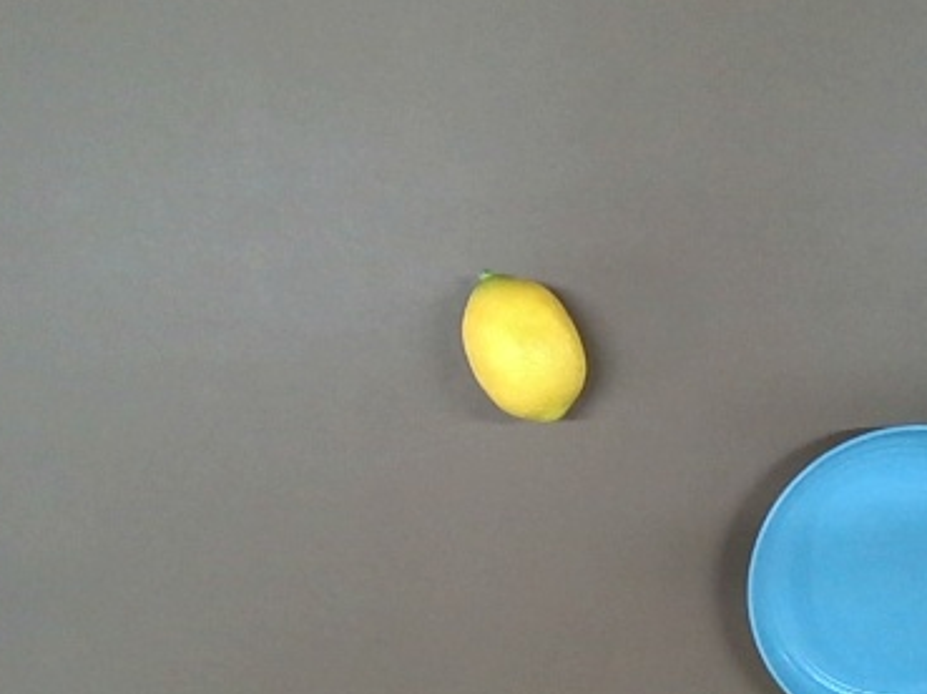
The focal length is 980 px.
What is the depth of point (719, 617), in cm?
61.3
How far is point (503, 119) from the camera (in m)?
0.575
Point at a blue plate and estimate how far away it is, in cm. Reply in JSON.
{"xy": [913, 569], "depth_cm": 60.0}
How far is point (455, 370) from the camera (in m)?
0.596
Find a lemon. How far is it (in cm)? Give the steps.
Pixel: (523, 343)
Endpoints: (511, 414), (537, 283)
Span in pixels = √((537 − 511)² + (414 − 283)²) = 134 px
True span ≈ 7.5 cm
Depth = focal length × true span ÷ span in pixels = 980 × 7.5 ÷ 134 = 54.9 cm
